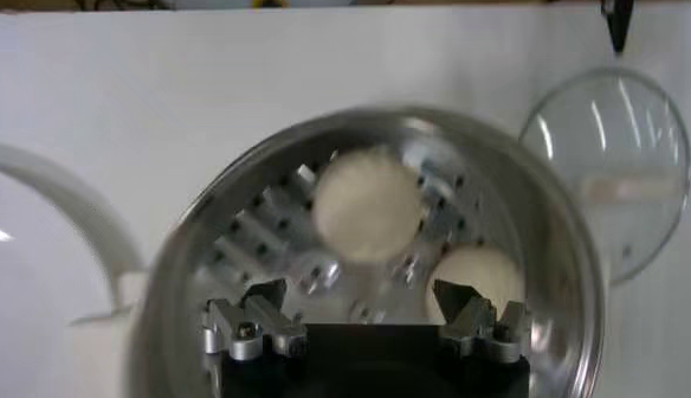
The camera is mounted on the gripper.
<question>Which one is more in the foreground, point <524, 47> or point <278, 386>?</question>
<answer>point <278, 386></answer>
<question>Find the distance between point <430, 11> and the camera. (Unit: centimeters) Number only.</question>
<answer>43.5</answer>
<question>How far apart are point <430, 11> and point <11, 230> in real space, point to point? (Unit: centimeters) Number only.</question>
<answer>47.8</answer>
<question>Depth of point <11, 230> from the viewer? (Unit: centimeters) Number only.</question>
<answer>35.3</answer>
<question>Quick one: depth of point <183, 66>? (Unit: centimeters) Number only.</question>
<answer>38.0</answer>
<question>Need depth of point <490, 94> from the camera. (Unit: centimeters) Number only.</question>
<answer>46.3</answer>
